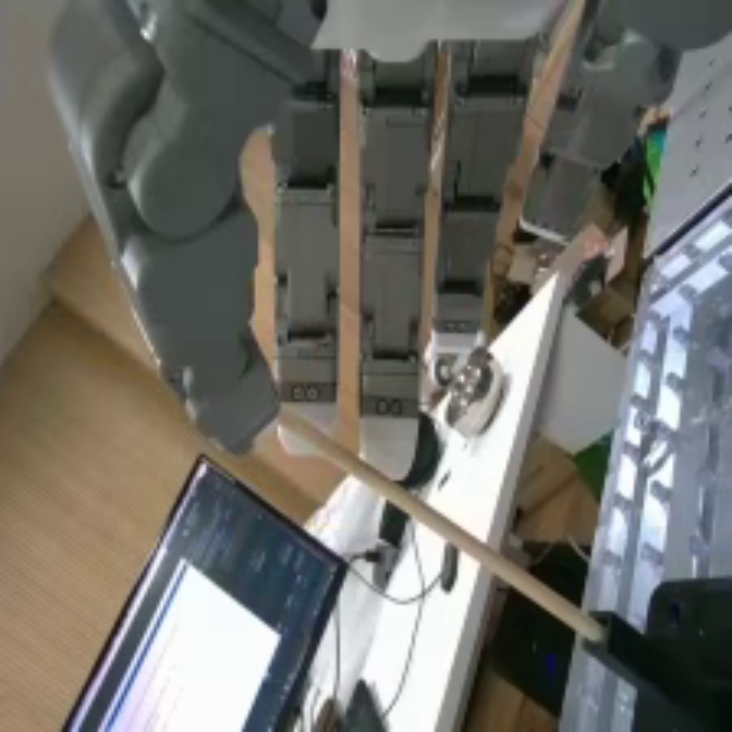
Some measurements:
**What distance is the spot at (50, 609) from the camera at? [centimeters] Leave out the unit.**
215.5

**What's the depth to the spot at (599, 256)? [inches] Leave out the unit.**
76.8

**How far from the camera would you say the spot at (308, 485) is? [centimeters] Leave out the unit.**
236.6

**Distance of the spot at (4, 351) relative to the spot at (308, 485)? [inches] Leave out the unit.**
67.5

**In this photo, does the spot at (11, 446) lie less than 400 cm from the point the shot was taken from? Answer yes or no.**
Yes.

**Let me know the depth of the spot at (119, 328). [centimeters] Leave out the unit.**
237.9

